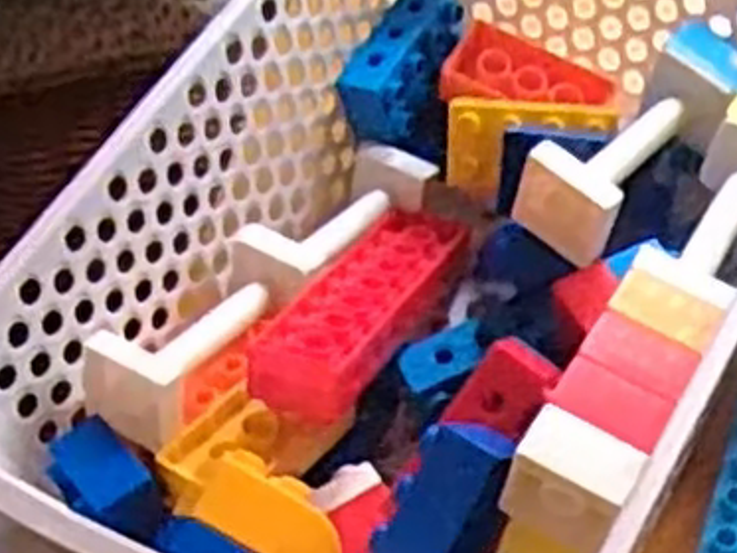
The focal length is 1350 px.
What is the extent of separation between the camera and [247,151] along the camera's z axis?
0.494 metres

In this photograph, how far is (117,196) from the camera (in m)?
0.444

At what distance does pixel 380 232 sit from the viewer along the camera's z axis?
0.510 meters

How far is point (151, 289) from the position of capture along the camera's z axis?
46.4cm

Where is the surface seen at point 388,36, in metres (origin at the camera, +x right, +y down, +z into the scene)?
(0.008, -0.093, 0.536)

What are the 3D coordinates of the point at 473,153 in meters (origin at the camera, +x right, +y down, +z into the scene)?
(0.040, -0.046, 0.513)

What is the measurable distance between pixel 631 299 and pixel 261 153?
0.545 feet

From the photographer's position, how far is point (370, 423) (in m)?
0.462

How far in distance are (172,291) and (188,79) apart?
0.073 metres

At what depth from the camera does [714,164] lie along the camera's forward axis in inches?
17.58

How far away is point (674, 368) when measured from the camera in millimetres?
372

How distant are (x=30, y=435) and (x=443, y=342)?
14.1 cm

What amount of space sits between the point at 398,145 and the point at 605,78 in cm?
9.1

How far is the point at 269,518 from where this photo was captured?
0.382 meters

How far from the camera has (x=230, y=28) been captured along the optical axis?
0.470 meters

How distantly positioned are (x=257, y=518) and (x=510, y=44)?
242mm

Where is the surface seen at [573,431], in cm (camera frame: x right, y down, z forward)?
(5.5, 4.2, 35.8)
